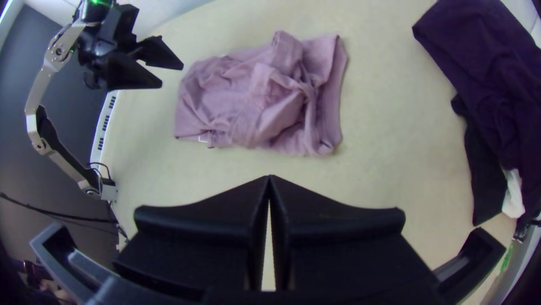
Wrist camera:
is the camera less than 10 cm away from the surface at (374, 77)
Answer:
No.
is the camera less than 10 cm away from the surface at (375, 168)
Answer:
No.
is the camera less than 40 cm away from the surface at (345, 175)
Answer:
Yes.
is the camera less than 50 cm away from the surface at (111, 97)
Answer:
No.
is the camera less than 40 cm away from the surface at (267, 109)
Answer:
Yes.
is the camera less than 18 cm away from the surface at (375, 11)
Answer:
No.
